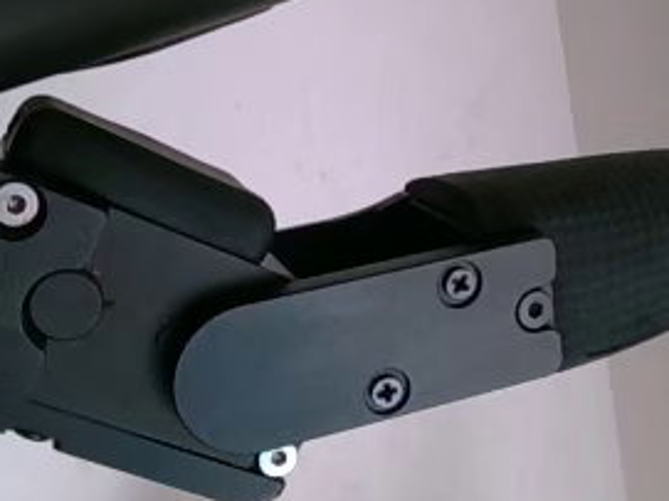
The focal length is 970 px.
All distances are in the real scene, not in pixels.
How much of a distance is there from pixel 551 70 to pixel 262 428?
0.438 m

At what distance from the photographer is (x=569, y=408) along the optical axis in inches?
20.03

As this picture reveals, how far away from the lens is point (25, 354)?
79mm

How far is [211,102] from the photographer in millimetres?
254

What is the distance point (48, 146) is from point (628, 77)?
0.474 meters

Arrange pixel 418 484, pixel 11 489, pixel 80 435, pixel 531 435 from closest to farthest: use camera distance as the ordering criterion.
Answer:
pixel 80 435, pixel 11 489, pixel 418 484, pixel 531 435

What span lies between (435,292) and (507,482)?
1.193ft

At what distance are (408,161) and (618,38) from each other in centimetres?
20.7

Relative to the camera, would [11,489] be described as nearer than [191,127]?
Yes

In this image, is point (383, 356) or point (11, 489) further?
point (11, 489)

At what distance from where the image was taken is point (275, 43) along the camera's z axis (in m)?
0.280

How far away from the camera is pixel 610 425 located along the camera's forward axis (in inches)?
22.86

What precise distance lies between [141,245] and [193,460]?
0.021m

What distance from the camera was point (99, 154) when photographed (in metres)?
0.079

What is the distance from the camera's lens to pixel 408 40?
35.4cm

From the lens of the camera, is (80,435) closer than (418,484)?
Yes

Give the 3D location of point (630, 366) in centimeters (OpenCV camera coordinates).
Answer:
(17.4, 6.7, 58.3)

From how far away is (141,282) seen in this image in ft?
0.266

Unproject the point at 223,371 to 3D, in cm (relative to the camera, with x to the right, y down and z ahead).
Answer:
(-1.0, 1.0, 8.4)

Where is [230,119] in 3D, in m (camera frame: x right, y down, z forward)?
(-0.028, -0.036, 0.262)

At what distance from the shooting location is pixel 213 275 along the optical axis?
83mm

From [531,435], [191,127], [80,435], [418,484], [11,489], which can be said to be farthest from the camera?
[531,435]

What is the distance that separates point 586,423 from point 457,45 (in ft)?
0.807
